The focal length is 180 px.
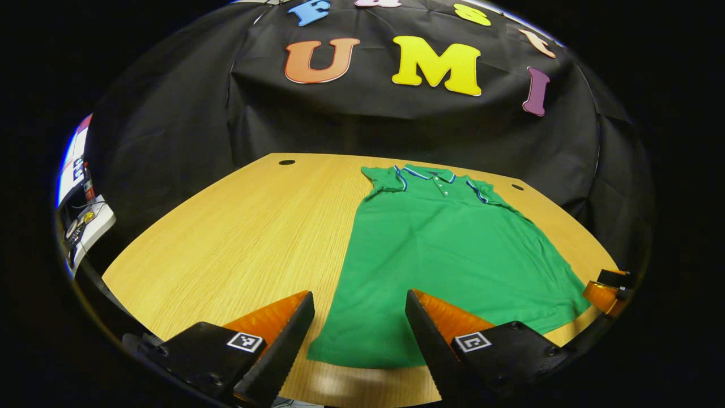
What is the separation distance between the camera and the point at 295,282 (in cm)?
17.9

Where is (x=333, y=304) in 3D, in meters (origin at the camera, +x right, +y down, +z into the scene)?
(-0.030, 0.114, 0.161)

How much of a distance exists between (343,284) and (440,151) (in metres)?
0.652

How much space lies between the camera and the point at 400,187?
1.297 ft

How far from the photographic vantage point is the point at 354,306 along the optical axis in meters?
0.160

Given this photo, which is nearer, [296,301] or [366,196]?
[296,301]

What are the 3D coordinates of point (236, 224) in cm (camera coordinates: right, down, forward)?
(-21.6, 3.4, 25.5)

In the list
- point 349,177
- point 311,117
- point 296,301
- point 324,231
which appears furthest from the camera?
point 311,117

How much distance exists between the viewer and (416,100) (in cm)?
53.2

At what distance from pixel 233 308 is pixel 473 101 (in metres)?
0.891

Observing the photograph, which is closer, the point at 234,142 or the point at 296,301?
the point at 296,301

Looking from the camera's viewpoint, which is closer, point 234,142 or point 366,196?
point 366,196

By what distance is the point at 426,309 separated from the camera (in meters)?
0.106

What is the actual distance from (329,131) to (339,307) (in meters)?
0.667

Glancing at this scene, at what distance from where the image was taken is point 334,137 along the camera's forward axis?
657 mm

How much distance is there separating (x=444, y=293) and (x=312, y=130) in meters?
0.717

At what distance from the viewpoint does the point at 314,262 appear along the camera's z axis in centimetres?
21.0

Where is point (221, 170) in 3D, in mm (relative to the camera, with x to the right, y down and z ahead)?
(-656, -191, 642)

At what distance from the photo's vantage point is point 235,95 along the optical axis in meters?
0.512

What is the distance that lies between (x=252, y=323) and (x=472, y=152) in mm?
823

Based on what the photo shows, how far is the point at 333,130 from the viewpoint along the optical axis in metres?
0.639

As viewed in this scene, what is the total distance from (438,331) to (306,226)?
9.34 inches

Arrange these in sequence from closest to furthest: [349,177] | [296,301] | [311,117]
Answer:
[296,301], [349,177], [311,117]
